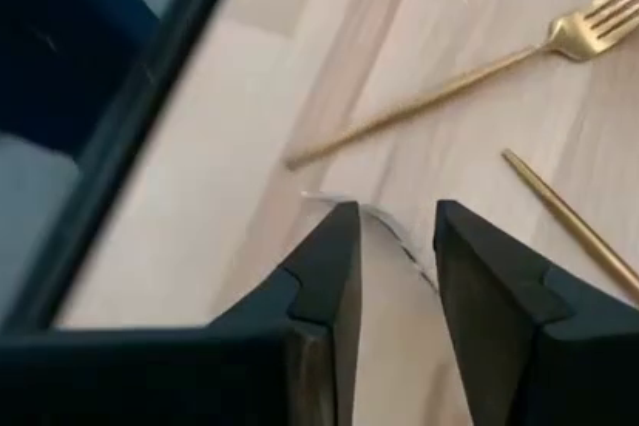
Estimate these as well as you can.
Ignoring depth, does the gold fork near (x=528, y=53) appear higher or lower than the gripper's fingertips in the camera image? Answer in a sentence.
In the camera image, the gold fork near (x=528, y=53) appears higher than the gripper's fingertips.
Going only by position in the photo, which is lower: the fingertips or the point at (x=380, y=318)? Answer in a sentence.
In the photo, the point at (x=380, y=318) appears lower than the fingertips.
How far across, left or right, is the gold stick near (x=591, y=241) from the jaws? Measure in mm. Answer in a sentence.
Centering the tool tip on the gold stick near (x=591, y=241) calls for a sideways translation of 91 millimetres to the right.
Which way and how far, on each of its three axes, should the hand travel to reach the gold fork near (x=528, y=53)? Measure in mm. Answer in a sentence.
Your fingertips get to the gold fork near (x=528, y=53) if you move the hand 75 millimetres to the right, 18 millimetres up and 133 millimetres forward.
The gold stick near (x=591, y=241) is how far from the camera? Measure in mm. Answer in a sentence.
The camera is separated from the gold stick near (x=591, y=241) by 201 millimetres.
